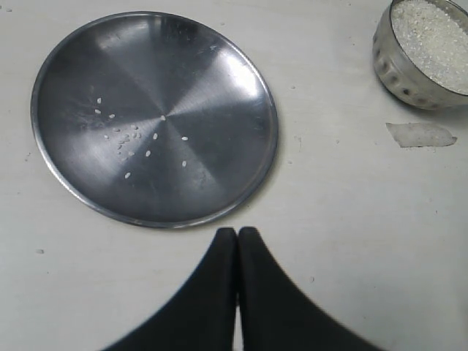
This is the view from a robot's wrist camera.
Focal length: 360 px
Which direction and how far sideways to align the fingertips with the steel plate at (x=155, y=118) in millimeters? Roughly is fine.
68 to the left
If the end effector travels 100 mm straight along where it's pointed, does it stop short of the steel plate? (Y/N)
Y.
